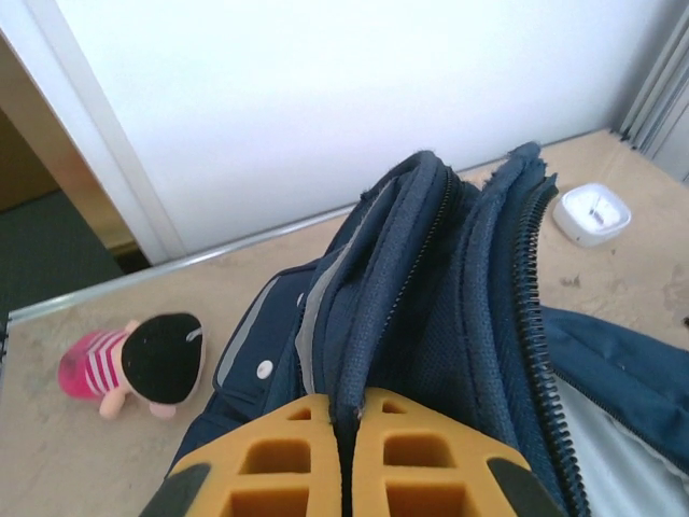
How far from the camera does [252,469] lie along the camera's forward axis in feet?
0.23

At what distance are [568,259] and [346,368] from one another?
0.67 meters

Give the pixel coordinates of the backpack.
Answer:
(431, 285)

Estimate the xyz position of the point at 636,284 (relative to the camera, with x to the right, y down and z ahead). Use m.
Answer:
(0.434, 0.039, 0.612)

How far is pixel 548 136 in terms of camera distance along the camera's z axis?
84.5 centimetres

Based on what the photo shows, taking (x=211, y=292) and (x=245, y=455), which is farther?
(x=211, y=292)

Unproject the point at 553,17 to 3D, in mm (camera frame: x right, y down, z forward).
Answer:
(334, -377, 654)

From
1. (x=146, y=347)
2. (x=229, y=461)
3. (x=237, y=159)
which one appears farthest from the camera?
(x=237, y=159)

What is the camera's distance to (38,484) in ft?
1.57

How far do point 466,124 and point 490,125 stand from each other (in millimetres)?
54

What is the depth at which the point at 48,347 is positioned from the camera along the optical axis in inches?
23.29

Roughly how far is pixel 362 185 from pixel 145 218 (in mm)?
375

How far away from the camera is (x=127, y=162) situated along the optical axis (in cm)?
59.7

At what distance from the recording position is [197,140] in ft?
2.01

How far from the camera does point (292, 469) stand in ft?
0.24

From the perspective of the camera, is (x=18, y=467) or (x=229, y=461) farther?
(x=18, y=467)

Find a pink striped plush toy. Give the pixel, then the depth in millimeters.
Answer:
(140,361), 479 millimeters

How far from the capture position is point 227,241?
760 mm

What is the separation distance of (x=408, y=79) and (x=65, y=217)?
1971 mm
